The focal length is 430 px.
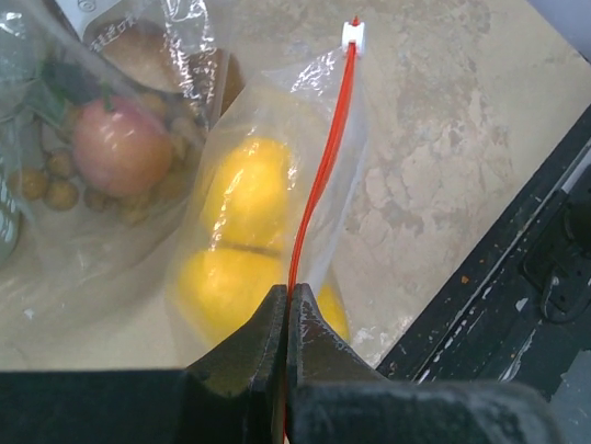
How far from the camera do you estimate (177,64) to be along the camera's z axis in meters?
0.319

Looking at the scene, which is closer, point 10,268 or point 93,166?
point 93,166

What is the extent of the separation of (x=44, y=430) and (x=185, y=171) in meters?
0.313

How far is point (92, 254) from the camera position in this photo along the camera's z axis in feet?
1.142

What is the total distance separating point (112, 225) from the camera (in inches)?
14.10

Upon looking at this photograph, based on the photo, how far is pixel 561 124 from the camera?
52.5 centimetres

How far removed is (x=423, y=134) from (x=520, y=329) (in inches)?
8.93

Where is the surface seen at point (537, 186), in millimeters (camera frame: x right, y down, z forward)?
(283, -41, 483)

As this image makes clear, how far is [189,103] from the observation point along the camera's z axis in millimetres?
328

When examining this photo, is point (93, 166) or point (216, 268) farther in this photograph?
point (93, 166)

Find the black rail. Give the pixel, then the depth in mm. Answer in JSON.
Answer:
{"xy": [523, 234], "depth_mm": 457}

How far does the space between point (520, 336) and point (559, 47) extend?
414 millimetres

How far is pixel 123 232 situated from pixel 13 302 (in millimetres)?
91

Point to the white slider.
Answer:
(354, 31)

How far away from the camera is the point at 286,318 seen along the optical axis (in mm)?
111

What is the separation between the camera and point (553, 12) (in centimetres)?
59.5

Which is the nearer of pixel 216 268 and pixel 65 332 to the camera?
pixel 216 268

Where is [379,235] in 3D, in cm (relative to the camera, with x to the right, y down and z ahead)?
(8.3, 1.3, 41.5)

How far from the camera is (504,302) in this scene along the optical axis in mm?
423
